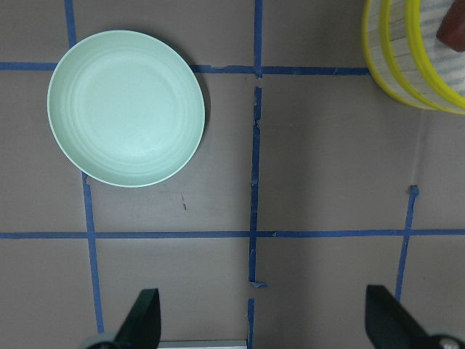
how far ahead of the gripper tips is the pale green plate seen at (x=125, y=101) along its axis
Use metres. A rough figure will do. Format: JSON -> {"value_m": 0.30}
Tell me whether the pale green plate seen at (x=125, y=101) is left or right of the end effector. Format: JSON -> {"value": "left"}
